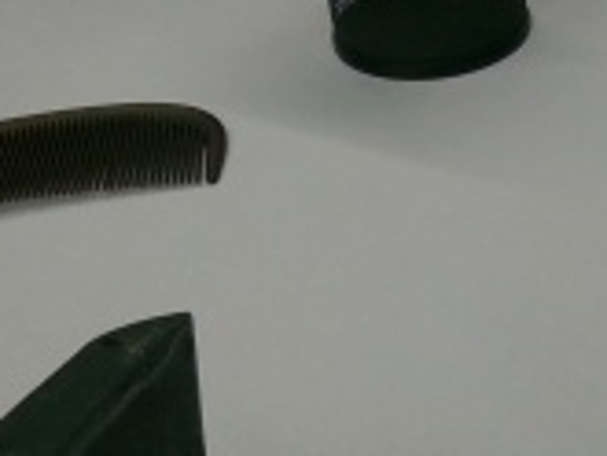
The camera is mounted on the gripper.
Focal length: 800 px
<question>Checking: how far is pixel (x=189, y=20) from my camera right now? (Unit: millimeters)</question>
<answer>393 millimeters.</answer>
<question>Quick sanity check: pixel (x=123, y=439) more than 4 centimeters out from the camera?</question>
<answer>yes</answer>
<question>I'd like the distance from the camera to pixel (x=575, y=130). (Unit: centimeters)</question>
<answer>I'd say 26.9 centimeters.</answer>
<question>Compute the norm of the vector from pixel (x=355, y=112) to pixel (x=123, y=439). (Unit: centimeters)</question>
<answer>It's about 23.8 centimeters.</answer>
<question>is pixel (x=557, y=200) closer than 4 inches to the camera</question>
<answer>no</answer>
